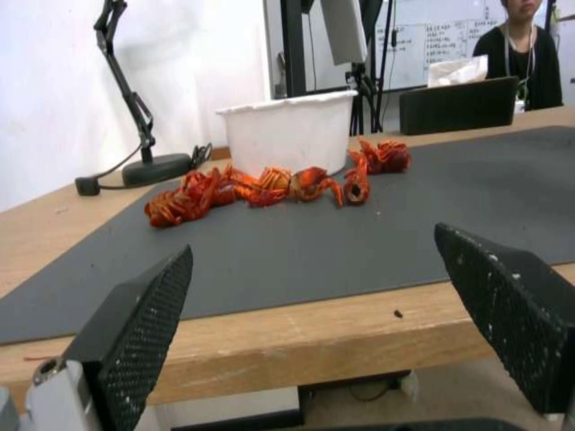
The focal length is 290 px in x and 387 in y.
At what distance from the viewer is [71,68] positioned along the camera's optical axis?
74.2cm

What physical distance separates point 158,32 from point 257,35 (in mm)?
257

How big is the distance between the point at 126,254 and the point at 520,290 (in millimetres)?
302

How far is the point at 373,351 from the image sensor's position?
0.151 meters

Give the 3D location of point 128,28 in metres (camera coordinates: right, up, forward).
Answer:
(-0.400, 0.369, 0.724)

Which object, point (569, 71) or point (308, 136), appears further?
point (569, 71)

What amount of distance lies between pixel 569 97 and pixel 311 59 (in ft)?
7.355

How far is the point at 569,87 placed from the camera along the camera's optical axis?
248.3 cm

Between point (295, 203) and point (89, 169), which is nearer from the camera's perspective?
point (295, 203)

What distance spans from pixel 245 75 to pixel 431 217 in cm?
57.7

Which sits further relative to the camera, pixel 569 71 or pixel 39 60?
pixel 569 71

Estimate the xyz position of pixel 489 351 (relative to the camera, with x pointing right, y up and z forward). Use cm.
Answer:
(10.5, -5.0, 15.0)

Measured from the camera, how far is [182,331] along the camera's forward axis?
173 mm

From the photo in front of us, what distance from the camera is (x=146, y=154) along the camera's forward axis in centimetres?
64.2

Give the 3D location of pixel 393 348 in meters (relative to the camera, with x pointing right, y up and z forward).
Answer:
(0.055, -0.049, 0.150)

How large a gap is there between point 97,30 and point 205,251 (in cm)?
61.7

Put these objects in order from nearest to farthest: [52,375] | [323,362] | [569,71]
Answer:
[52,375]
[323,362]
[569,71]

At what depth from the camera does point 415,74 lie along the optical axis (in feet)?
8.132

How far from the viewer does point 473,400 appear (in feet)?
3.383

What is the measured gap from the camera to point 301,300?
18.1 cm

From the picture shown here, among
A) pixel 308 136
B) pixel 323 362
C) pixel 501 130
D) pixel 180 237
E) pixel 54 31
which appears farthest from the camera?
pixel 54 31

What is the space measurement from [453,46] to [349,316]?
2873 mm

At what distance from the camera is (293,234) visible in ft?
0.888
